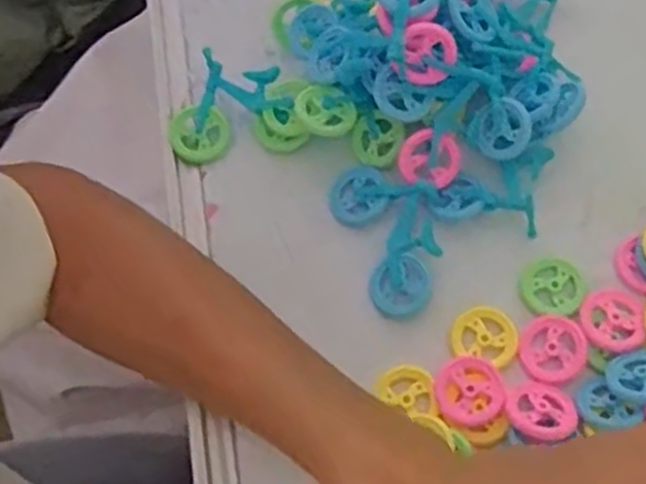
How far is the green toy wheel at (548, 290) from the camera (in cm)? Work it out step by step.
Endpoints: (518, 286), (586, 286)
True size ≈ 3.1 cm
Size in the image = 586 − 518 = 68 px
Focal length ≈ 810 px
Depth = focal length × true size ÷ size in the image = 810 × 3.1 ÷ 68 = 36.9 cm
